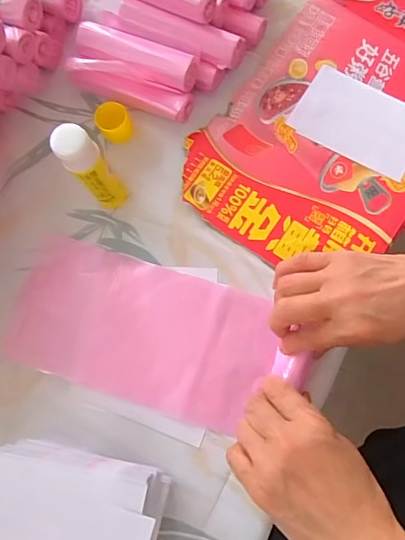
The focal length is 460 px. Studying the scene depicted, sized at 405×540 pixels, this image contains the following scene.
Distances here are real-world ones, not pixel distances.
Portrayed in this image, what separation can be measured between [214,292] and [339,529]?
0.648ft

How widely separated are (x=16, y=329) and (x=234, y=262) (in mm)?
195

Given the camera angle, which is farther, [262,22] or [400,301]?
[262,22]

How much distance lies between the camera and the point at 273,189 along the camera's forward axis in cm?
41.5

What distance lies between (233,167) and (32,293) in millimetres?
212

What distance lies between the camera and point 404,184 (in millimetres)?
403

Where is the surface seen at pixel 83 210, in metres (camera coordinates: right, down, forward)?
(-0.110, -0.056, 0.431)

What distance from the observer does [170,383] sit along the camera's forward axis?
0.390m

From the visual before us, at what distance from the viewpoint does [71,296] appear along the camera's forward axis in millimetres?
411

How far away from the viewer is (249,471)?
305mm

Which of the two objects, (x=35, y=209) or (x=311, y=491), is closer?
(x=311, y=491)

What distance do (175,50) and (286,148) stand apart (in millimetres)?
137

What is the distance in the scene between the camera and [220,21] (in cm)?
42.7

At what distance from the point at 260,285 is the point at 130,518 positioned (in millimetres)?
198

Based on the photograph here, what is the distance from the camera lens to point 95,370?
397 millimetres

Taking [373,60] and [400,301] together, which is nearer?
[400,301]

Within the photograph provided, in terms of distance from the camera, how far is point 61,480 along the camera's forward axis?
13.07 inches

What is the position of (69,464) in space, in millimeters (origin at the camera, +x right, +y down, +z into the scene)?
(-92, 136, 339)

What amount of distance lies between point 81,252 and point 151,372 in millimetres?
125

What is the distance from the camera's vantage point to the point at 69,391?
0.397 metres

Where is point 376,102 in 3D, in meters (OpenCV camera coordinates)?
(0.170, -0.164, 0.425)
